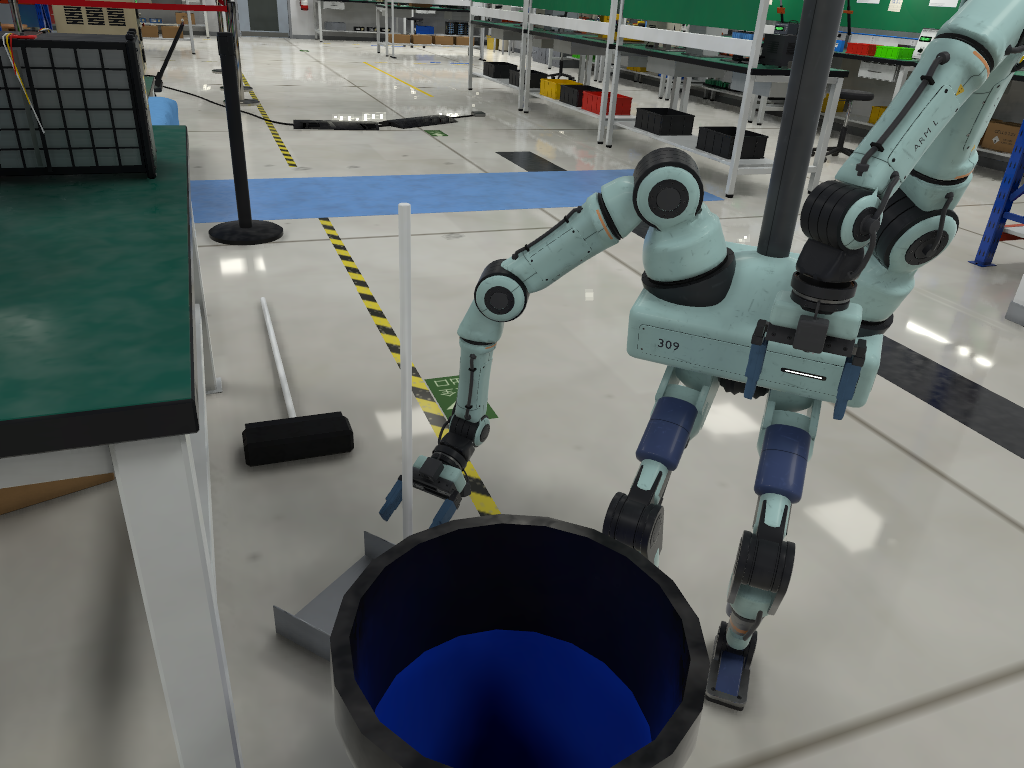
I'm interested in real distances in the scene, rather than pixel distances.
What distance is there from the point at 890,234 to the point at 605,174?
463.0 cm

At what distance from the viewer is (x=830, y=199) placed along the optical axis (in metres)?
0.81

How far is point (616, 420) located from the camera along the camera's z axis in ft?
7.56

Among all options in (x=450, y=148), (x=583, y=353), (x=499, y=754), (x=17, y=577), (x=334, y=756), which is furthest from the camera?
(x=450, y=148)

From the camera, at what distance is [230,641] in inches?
57.48

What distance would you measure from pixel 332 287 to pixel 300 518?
61.64 inches

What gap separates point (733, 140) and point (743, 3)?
0.82 metres

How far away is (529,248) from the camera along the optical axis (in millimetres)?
1273

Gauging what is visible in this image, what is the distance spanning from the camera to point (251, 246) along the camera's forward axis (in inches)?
141.38

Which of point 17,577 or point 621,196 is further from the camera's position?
point 17,577

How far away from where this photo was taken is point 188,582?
2.779 ft

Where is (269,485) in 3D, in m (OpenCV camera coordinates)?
(-0.611, 0.256, 1.914)

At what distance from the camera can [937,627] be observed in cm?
159.8

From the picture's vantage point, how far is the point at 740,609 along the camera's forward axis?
125.4cm

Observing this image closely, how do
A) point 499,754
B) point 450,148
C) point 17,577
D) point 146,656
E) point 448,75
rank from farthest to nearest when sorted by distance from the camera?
point 448,75
point 450,148
point 17,577
point 146,656
point 499,754

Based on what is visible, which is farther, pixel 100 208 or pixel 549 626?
pixel 100 208

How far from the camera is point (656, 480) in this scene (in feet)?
4.06

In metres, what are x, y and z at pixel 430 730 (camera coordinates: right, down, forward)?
(-0.116, 0.492, 1.078)

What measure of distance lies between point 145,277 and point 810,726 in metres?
1.32

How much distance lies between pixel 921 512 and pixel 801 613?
0.59 m

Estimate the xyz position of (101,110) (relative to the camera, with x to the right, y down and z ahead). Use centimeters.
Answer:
(-76.7, -51.1, 141.8)

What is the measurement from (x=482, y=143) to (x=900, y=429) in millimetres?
4737

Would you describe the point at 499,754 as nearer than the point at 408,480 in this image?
Yes
